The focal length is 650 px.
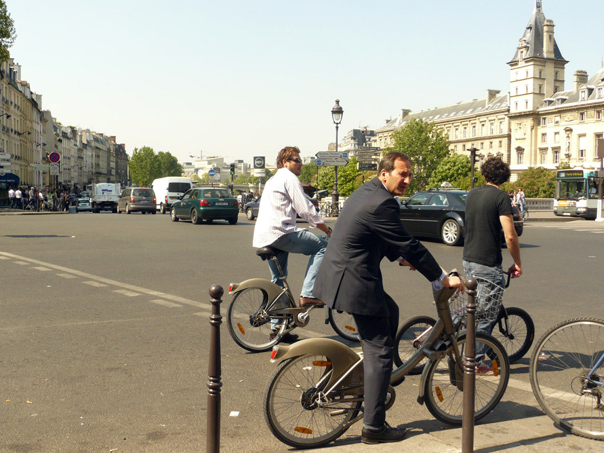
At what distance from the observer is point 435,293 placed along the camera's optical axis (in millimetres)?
3996

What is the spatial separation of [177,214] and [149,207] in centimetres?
1257

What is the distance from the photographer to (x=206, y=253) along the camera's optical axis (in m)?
14.6

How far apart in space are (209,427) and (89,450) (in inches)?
37.1

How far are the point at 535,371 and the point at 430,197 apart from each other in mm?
14922

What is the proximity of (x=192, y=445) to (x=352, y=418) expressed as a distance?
0.95m

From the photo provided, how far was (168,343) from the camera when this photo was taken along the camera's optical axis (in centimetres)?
612

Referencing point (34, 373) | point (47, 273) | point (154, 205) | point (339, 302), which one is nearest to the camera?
point (339, 302)

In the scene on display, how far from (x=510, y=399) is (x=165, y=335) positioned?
336 cm

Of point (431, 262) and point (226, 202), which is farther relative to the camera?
point (226, 202)

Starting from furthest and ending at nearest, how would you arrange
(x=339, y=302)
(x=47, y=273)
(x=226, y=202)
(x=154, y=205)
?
(x=154, y=205) > (x=226, y=202) > (x=47, y=273) > (x=339, y=302)

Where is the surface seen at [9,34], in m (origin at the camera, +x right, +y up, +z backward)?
(-15.11, 9.90, -33.66)

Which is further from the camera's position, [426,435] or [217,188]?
[217,188]

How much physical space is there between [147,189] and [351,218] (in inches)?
1472

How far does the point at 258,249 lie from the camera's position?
6071 millimetres

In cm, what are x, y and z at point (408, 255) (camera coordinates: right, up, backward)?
(59, -16, -363)

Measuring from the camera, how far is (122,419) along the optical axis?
163 inches

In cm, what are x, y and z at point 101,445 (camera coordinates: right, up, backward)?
(-114, -125, -371)

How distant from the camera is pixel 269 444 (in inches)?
150

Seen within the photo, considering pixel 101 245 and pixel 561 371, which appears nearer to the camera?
pixel 561 371

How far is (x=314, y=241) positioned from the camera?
6.07 m

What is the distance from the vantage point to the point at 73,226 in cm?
2387

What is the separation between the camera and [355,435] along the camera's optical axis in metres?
3.99
